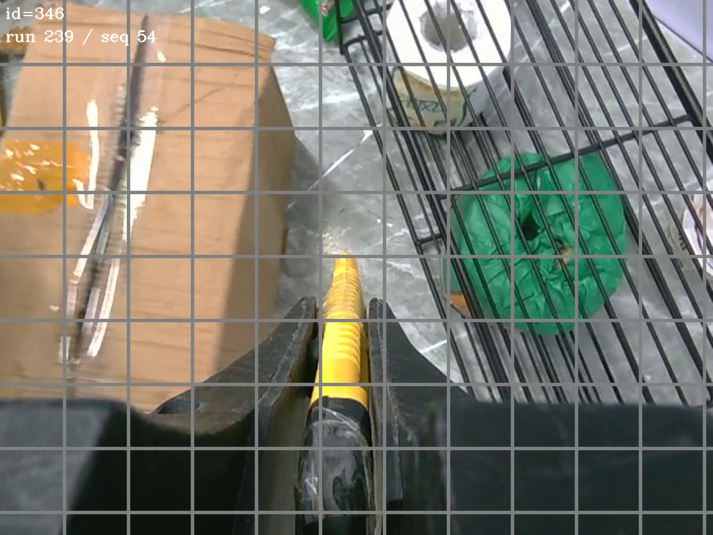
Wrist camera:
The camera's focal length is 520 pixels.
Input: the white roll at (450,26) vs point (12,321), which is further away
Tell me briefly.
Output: The white roll at (450,26) is deeper.
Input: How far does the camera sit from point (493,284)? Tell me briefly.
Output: Close to 34.3cm.
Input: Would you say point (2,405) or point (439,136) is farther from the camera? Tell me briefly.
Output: Looks like point (439,136).
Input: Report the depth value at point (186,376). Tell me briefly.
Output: Point (186,376) sits about 29.0cm away.
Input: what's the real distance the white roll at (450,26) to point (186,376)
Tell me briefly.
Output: I get 31.9cm.
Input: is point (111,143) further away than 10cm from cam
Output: yes
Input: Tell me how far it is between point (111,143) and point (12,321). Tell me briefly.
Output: I get 11.8cm.
